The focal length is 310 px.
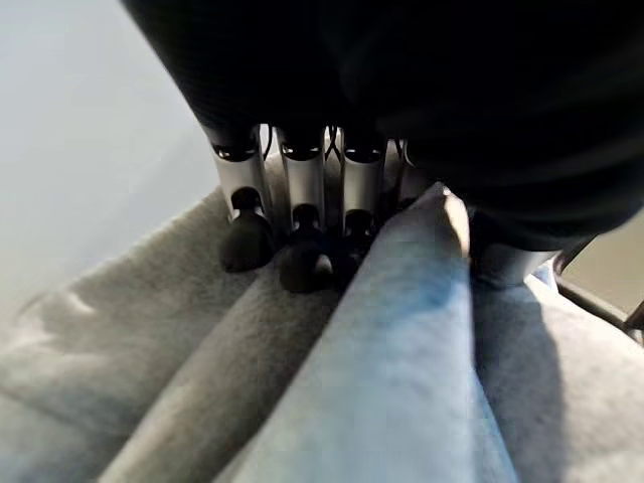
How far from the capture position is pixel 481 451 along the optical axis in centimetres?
6.1

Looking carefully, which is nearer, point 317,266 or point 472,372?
point 472,372

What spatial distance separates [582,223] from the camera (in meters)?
0.070

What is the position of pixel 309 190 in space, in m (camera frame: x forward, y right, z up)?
(0.115, -0.007, 0.025)

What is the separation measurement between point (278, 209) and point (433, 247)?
70mm

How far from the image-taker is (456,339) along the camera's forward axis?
7.0 cm

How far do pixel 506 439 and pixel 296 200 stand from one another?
9.5 centimetres

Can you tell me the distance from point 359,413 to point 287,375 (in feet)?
0.124

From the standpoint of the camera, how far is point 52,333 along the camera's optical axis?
0.106 meters

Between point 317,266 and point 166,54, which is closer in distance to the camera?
point 166,54

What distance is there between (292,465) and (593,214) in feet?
0.249

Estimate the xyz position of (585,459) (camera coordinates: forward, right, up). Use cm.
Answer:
(6.9, 5.7, -4.4)

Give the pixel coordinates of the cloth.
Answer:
[404, 352]

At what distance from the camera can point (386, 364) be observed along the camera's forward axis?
6.1 centimetres

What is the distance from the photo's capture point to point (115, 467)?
0.241 ft

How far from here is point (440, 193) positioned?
108 mm

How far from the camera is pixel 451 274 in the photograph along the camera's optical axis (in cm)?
8.3

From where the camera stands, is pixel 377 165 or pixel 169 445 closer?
pixel 169 445
